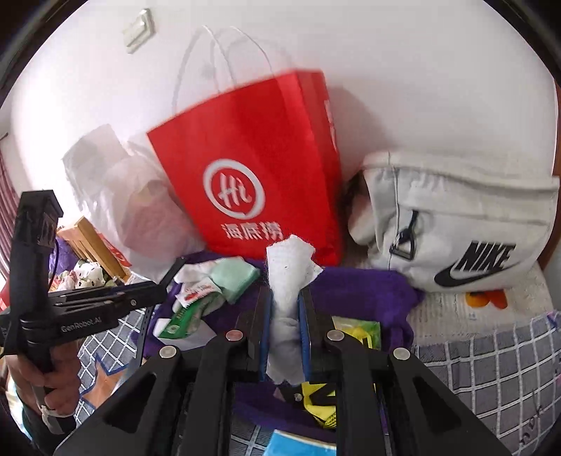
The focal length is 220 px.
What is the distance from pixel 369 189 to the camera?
0.751 ft

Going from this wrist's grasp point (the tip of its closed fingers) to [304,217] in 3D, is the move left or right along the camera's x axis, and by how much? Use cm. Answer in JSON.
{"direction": "right", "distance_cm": 2.2}

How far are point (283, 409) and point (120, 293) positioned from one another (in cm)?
19.6

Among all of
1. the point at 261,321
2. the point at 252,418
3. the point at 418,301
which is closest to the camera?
the point at 261,321

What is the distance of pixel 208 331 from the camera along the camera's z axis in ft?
0.830

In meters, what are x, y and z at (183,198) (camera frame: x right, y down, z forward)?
(-0.156, -0.063, 0.302)

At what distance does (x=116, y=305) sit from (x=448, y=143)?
441 millimetres

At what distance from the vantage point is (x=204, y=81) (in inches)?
10.78

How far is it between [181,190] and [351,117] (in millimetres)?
274

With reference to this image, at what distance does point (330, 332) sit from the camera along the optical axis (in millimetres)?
77

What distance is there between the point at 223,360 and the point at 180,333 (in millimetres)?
207

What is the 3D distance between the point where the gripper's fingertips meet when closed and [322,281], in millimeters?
167

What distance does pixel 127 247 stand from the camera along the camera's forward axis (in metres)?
0.289

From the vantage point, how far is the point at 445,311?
0.711ft

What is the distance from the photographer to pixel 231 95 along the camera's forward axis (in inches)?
7.08

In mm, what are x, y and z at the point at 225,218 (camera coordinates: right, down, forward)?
(-84, -29, 299)

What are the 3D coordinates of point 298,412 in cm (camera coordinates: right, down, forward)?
(1.4, 18.0, 17.0)

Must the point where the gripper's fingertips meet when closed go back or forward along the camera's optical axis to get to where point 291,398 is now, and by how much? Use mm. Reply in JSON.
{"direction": "forward", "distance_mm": 57}

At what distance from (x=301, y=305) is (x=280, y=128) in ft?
0.551

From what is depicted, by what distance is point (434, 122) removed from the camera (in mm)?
227

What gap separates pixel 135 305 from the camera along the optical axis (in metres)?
0.145

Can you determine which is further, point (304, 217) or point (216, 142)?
point (304, 217)

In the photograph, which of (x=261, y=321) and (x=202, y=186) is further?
(x=202, y=186)

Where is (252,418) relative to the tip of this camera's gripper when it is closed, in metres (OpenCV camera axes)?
(-0.033, 0.141, 0.027)

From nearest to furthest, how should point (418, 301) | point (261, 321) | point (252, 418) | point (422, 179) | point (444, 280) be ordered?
point (261, 321) → point (252, 418) → point (422, 179) → point (444, 280) → point (418, 301)

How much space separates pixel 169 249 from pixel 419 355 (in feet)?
1.346
